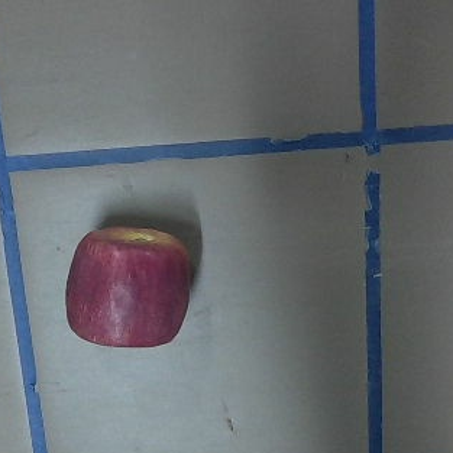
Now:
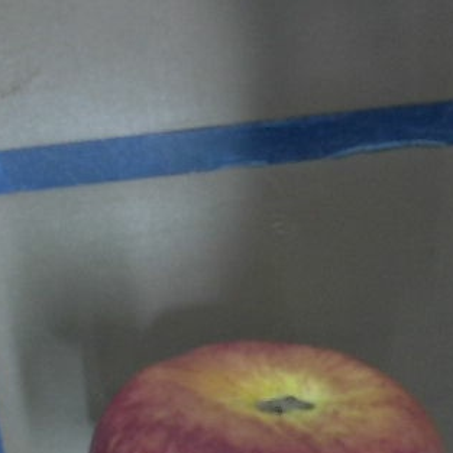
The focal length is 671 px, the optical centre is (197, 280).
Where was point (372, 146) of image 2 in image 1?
[159, 158]
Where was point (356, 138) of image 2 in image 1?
[153, 155]
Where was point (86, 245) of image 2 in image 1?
[57, 190]
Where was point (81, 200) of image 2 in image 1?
[56, 173]
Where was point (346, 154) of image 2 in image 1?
[150, 160]
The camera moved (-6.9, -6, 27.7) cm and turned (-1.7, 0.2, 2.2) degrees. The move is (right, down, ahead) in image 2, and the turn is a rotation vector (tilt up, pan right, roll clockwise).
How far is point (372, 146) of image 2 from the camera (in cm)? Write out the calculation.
Match in image 1: (159, 158)
Lens distortion: small
With the camera's turn undone = (159, 158) rotated by (1.7, -0.2, -2.2) degrees = (151, 139)
Parallax in x = 151 - 372 = -221 px
Pixels from centre = 151 - 197 = -46 px
Depth = (focal length * move right - pixels from centre * move ahead) / parallax = (671 * (-6.9) - (-46) * 27.7) / (-221) = (-4629.9 - (-1274.2)) / (-221) = -3355.7 / (-221) = 15.2 cm
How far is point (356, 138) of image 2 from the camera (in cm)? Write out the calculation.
Match in image 1: (153, 155)
Lens distortion: small
With the camera's turn undone = (153, 155) rotated by (1.7, -0.2, -2.2) degrees = (145, 136)
Parallax in x = 145 - 356 = -211 px
Pixels from centre = 145 - 197 = -52 px
Depth = (focal length * move right - pixels from centre * move ahead) / parallax = (671 * (-6.9) - (-52) * 27.7) / (-211) = (-4629.9 - (-1440.4)) / (-211) = -3189.5 / (-211) = 15.1 cm
